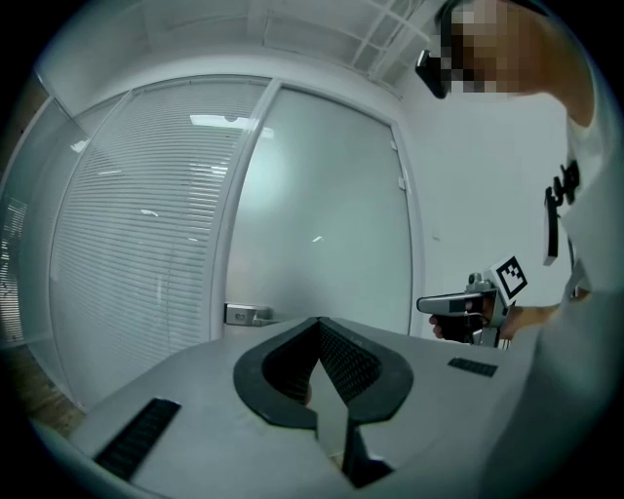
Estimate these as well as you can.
Check whether the distance from the camera to the handle at (249, 315) exceeds 90 centimeters. True or false?
False
Tell me how far into the scene point (336, 249) sits, measured from the camera.
59.6 centimeters
What is the distance between the camera and point (202, 208)?
44.2 centimeters
Point (220, 233) is how far from the camera?
44.9 centimeters
Pick the nearer of point (448, 245) and point (182, 283).
Point (182, 283)
Point (250, 329) — depth?
46.5 centimeters
What depth would a depth sensor at the camera report for point (365, 261)?
62.7 centimeters
what is distance between the handle at (249, 315) and point (182, 283)
25.9 centimeters
